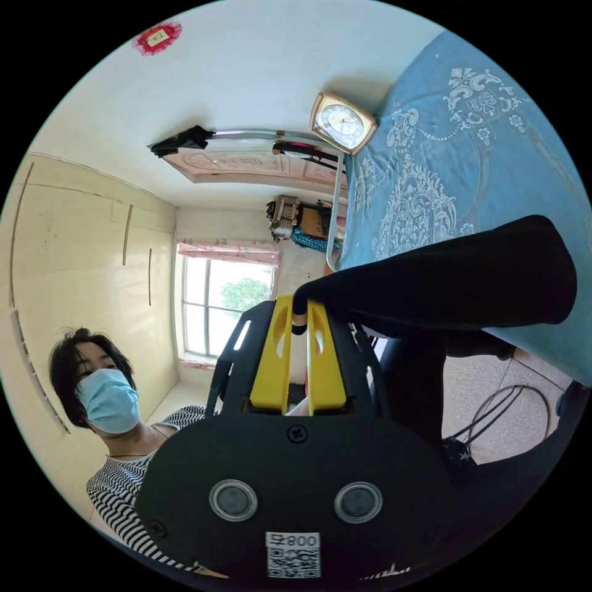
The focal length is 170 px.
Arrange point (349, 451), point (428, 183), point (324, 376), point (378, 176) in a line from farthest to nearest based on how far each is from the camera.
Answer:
point (378, 176), point (428, 183), point (324, 376), point (349, 451)

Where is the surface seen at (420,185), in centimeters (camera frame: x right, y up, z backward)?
(53.8, 51.4, -55.9)

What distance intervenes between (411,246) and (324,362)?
2.260 ft

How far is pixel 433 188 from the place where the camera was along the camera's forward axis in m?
0.485

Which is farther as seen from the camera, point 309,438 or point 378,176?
point 378,176

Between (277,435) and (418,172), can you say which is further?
(418,172)

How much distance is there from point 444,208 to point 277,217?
9.903ft

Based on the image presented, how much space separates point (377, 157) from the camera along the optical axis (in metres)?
0.874

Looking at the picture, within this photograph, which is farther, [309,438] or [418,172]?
[418,172]

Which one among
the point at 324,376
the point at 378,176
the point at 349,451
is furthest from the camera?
the point at 378,176

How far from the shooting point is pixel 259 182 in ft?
7.896

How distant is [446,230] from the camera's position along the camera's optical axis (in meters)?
0.411

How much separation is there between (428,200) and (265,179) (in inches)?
106.30

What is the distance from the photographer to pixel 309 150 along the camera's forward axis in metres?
1.365

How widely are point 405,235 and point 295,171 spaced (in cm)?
226.0

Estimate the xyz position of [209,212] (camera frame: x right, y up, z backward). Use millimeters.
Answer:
(-2152, 2117, -3514)

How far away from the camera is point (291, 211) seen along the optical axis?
2.997 meters

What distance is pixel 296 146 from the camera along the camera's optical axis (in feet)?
4.388

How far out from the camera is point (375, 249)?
32.11 inches

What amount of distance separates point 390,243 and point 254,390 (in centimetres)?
82.8

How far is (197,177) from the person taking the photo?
7.398 ft

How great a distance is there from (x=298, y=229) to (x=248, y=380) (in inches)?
134.95

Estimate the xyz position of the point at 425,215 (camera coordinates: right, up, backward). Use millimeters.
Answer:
(487, 331, -517)
